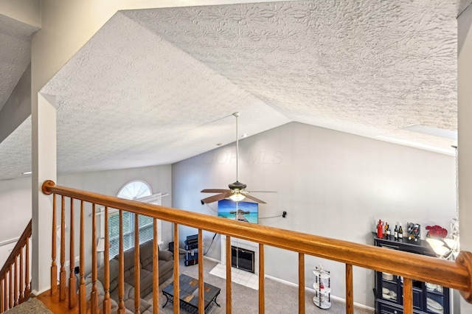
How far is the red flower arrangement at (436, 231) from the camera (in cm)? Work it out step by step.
Edges: (425, 229), (447, 232)
True span ≈ 39.6 cm
Apparent span = √((447 − 425)² + (232 − 229)²) = 22 px
Focal length ≈ 220 px
Depth = focal length × true span ÷ apparent span = 220 × 39.6 ÷ 22 = 396.0 cm
